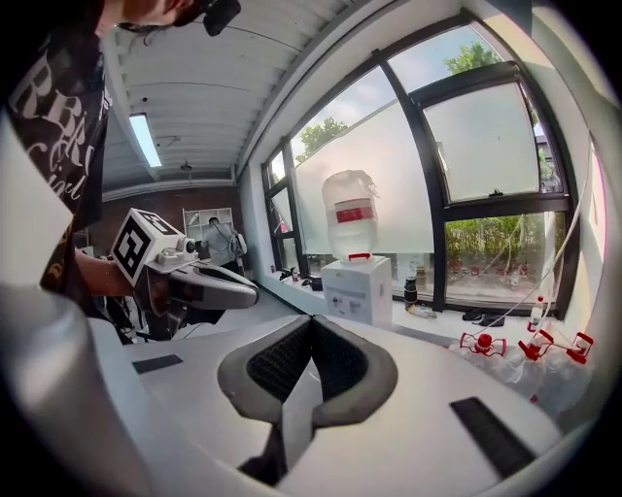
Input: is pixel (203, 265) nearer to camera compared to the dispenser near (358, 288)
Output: Yes.
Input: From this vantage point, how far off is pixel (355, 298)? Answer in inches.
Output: 27.2 inches.
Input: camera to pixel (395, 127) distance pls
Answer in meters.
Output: 0.886 meters.
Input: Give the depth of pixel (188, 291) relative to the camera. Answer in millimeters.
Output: 131 millimeters.
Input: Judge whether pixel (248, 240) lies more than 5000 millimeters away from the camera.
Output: No.
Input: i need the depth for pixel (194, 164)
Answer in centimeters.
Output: 237.7 centimeters.
